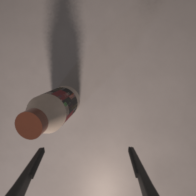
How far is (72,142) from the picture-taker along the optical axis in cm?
27.7

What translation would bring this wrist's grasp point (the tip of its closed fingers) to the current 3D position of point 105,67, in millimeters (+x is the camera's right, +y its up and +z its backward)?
(21, 91, -99)

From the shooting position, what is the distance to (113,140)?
10.39 inches

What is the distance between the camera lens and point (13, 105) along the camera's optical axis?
27.9cm

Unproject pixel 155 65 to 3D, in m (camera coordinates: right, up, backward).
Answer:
(0.083, 0.047, -0.227)

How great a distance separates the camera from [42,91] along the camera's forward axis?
26.4cm

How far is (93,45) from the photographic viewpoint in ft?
0.769

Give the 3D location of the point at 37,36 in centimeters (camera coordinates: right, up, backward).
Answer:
(-9.4, 9.5, -24.4)

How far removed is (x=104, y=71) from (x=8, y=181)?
11.64 inches

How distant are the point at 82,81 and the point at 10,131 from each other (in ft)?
0.558

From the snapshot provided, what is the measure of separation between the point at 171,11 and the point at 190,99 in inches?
4.88

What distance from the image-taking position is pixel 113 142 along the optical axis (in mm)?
265

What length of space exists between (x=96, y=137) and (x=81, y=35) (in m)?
0.164

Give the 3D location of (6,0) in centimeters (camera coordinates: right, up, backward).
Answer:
(-13.8, 14.8, -23.9)

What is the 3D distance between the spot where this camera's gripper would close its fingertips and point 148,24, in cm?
18.3

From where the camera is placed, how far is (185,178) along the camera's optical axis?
0.260 meters

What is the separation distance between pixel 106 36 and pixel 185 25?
10.5 cm

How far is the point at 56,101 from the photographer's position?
182 millimetres

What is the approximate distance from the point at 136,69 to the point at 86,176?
0.208 m

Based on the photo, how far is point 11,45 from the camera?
0.254 metres
